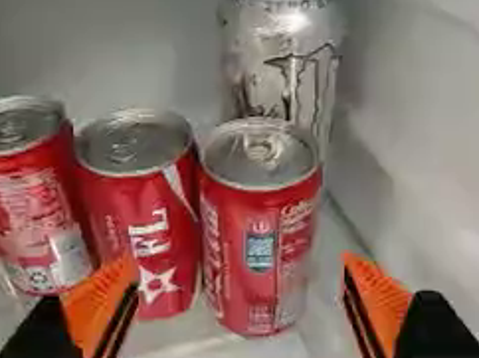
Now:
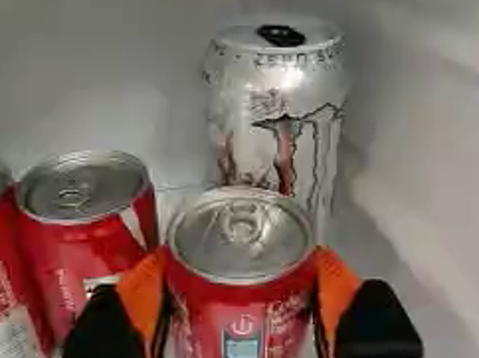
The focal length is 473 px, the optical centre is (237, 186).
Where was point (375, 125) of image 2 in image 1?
[368, 64]
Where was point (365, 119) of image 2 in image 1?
[360, 59]
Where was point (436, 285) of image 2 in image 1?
[417, 197]
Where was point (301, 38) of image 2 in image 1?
out of view
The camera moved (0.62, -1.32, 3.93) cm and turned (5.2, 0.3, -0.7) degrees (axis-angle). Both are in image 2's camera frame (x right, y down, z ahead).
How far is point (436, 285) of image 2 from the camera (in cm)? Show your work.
Same point in image 1: (417, 197)
Lens distortion: small
With the camera's turn undone = (417, 197) rotated by (-5.2, -0.3, 0.7) degrees = (415, 242)
Parallax in y = 242 − 285 = -43 px
Pixels from centre = 242 − 186 = 56 px
Depth = (focal length × move down − pixels from centre × move ahead) ÷ parallax = (473 × (-1.32) − 56 × 3.93) ÷ (-43) = (-624.36 − 220.08) ÷ (-43) = -844.44 ÷ (-43) = 19.6 cm
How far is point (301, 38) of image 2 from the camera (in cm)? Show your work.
Same point in image 1: out of view, so can't triangulate
Estimated depth ≈ 19.2 cm
